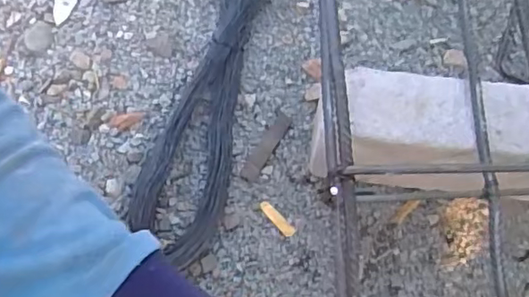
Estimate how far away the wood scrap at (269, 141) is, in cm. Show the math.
Opposite edges: (285, 114), (244, 179)
True size: about 10.2 cm
Apparent size = sqrt((285 - 244)^2 + (179 - 114)^2) = 77 px
Focal length: about 550 px
Distance from the camera = focal length * true size / apparent size = 550 * 10.2 / 77 = 72.9 cm
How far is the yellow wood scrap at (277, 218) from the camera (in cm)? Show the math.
Opposite edges: (260, 202), (292, 235)
True size: about 5.9 cm
Apparent size = sqrt((292 - 260)^2 + (235 - 202)^2) = 46 px
Distance from the camera = focal length * true size / apparent size = 550 * 5.9 / 46 = 70.5 cm
